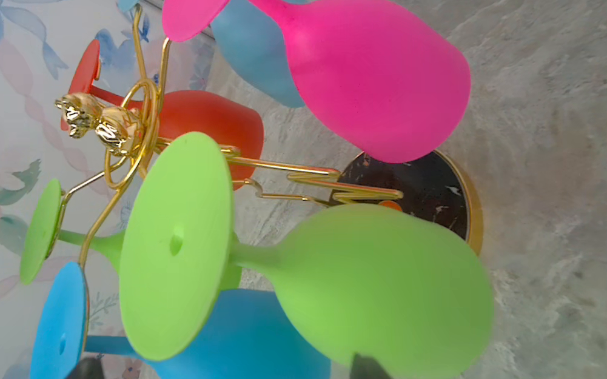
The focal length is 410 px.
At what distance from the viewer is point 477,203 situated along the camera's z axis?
390 mm

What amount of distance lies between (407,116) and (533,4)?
0.21 metres

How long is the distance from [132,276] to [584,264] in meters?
0.32

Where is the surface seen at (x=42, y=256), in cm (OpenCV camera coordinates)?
(-17.8, 4.3, 25.4)

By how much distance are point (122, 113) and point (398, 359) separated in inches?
7.43

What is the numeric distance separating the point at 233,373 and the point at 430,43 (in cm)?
22.3

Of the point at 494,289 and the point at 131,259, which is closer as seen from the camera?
the point at 131,259

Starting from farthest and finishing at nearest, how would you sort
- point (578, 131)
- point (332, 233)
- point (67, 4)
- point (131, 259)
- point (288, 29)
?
1. point (67, 4)
2. point (578, 131)
3. point (288, 29)
4. point (332, 233)
5. point (131, 259)

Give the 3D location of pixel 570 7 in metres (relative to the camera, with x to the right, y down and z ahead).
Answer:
(0.216, -0.144, 0.376)

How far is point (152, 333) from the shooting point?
13.6 cm

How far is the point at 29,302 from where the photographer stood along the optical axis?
611 mm

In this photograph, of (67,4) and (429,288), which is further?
(67,4)

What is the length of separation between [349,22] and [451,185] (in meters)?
0.20

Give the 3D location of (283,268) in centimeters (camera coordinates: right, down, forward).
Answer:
(-1.1, 3.1, 18.2)

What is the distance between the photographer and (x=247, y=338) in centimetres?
24.8

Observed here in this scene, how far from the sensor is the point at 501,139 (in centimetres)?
39.2

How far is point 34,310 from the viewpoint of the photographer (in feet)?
2.03

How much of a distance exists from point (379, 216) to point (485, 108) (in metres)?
0.24

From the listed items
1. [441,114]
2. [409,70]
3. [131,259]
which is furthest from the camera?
[441,114]

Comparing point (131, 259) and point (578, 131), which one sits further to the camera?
point (578, 131)

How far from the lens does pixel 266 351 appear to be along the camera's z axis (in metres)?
0.25

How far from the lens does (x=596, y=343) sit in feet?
1.07

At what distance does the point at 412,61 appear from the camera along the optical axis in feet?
0.85
